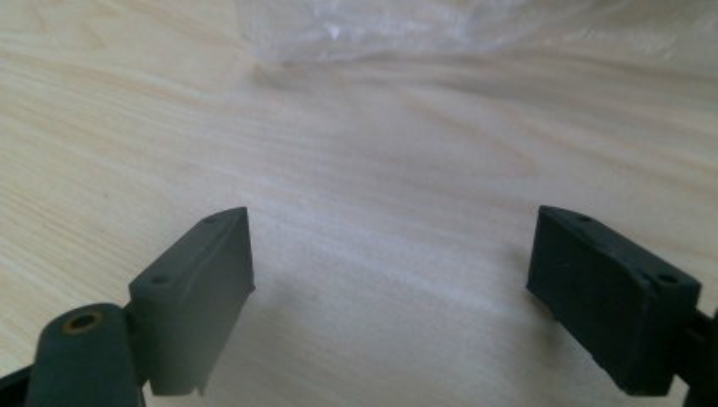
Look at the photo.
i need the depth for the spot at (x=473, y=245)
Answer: 12 cm
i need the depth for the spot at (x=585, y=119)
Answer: 13 cm
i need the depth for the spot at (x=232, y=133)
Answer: 14 cm
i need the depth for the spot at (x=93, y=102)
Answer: 16 cm
